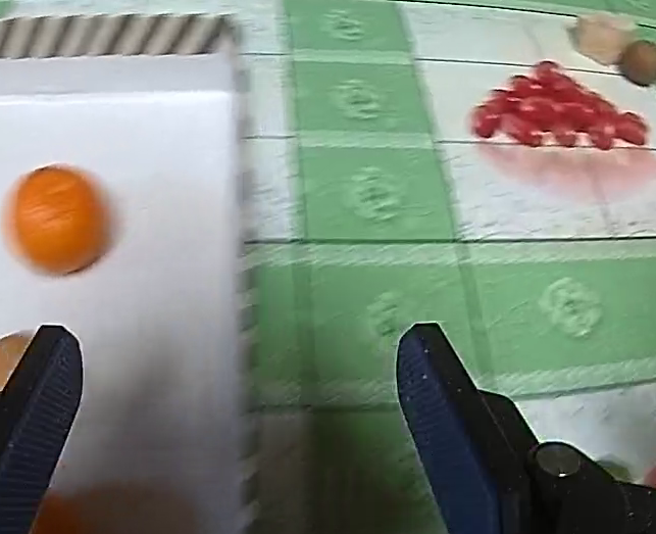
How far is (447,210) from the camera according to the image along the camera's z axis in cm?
23.1

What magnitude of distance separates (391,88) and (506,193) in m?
0.07

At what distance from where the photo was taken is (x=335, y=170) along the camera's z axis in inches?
9.21

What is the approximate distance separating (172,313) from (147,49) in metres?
0.10

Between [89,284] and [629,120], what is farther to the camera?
[629,120]

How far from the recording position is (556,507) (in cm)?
7.5

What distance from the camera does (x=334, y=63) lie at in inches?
10.37

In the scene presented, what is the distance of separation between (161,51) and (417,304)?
5.17 inches

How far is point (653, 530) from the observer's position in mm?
75

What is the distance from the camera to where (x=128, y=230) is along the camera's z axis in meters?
0.20

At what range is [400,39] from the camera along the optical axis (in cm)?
27.7

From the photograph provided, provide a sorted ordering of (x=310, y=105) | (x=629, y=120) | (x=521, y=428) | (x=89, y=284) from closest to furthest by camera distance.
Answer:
(x=521, y=428) < (x=89, y=284) < (x=310, y=105) < (x=629, y=120)

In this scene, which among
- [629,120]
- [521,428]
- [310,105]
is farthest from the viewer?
[629,120]

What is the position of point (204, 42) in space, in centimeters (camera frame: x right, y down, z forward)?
(-4.5, -8.3, 22.0)

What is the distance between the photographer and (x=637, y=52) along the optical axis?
0.909 feet

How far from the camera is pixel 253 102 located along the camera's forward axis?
0.808ft

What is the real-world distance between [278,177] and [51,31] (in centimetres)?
10.3

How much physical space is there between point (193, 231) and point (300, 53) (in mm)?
104

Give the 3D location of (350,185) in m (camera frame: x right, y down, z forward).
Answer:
(0.008, -0.030, 0.231)

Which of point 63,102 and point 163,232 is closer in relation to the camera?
point 163,232

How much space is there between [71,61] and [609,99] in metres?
0.24

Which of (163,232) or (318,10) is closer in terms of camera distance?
(163,232)

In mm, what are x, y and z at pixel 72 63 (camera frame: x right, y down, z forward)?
(-97, -77, 217)
